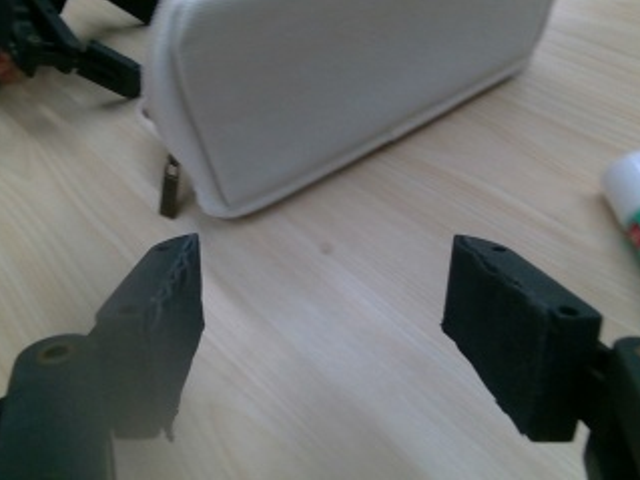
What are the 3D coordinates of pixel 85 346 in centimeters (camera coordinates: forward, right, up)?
(6.4, -3.6, -1.6)

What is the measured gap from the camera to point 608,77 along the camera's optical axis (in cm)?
26.0

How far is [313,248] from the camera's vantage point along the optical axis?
203 millimetres

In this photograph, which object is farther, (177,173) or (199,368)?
(177,173)

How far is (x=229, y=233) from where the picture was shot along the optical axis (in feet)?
0.688

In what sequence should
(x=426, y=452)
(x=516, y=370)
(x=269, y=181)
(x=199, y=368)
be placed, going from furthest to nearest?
(x=269, y=181) > (x=199, y=368) > (x=426, y=452) > (x=516, y=370)

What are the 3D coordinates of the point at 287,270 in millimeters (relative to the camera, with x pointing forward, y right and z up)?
(197, -15, -14)

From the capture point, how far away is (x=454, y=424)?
0.157 meters

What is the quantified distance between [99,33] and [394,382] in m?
0.338

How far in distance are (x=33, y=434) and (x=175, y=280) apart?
0.035 meters

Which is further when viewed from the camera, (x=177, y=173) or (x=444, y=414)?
(x=177, y=173)

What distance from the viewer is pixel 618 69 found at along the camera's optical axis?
26.4 cm

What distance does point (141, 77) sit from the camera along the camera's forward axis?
0.856 ft

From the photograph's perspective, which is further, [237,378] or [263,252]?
[263,252]

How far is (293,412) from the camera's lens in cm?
16.1

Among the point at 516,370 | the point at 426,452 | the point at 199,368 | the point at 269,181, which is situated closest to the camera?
the point at 516,370

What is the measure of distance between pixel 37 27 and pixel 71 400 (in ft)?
0.842

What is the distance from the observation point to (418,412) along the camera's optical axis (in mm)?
160

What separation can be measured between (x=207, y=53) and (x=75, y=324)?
13.0 centimetres

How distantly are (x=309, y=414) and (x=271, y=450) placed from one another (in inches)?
0.72

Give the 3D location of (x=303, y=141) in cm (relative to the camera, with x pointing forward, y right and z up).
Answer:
(19.7, -0.8, 4.4)

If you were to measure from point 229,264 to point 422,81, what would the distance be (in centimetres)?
12.9

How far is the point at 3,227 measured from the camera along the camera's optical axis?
220 mm
